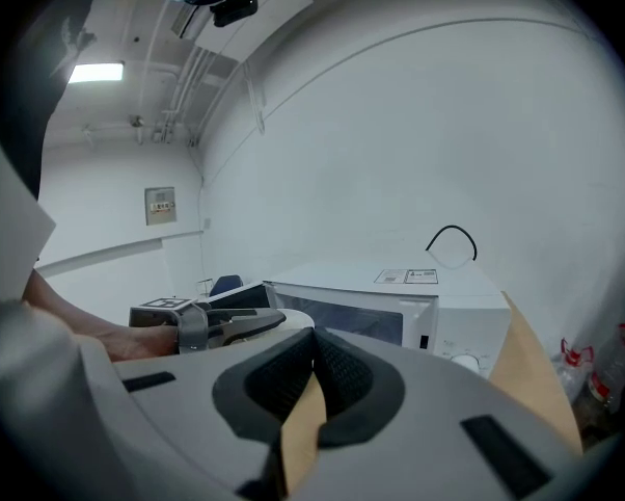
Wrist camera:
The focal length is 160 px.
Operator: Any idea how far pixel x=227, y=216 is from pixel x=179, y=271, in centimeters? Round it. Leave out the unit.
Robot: 121
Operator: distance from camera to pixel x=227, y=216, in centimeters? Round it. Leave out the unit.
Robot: 156
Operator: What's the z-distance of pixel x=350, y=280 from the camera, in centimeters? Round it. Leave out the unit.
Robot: 25
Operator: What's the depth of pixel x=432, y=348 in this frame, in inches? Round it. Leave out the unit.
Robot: 5
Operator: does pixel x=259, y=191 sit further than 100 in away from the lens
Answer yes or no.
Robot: no
